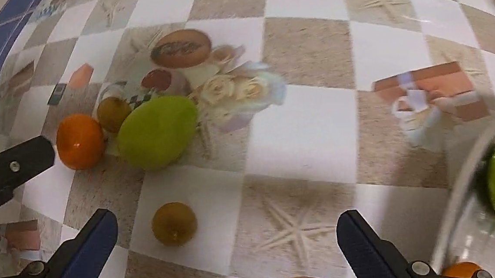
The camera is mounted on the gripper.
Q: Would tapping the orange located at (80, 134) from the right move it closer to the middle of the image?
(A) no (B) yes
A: (A)
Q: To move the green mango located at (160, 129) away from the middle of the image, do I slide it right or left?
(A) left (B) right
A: (A)
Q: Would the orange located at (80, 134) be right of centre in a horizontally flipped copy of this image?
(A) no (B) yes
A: (B)
